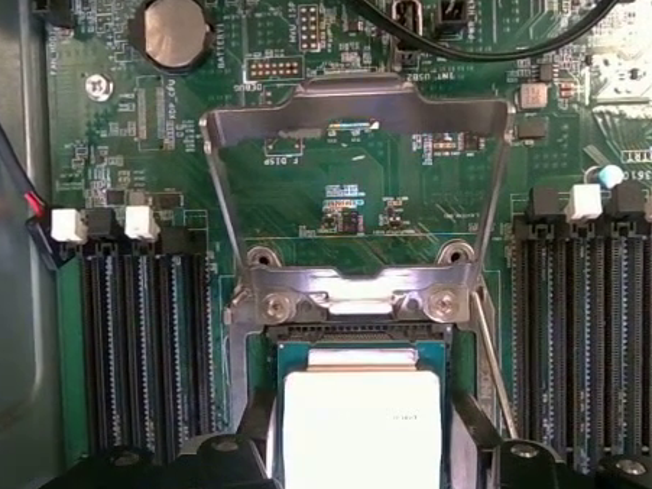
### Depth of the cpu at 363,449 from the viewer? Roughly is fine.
14 cm

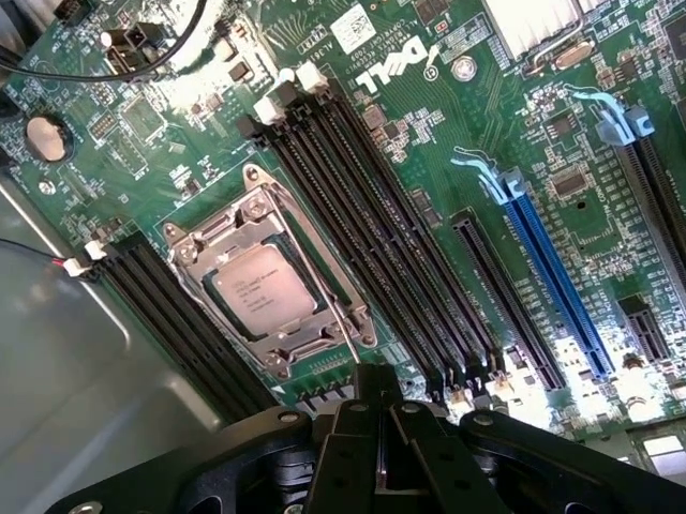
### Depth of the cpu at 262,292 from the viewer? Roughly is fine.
20 cm

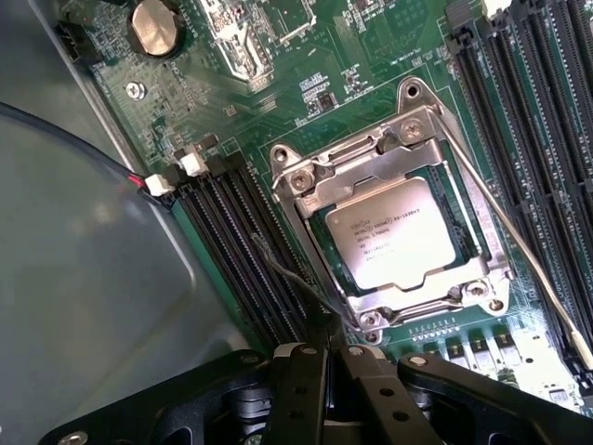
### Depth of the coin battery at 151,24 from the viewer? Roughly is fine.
14 cm

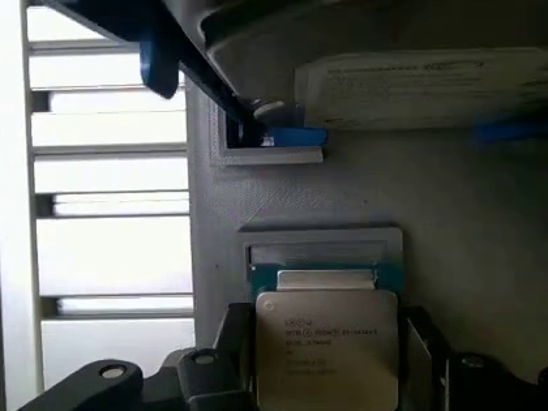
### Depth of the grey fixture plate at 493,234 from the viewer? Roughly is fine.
18 cm

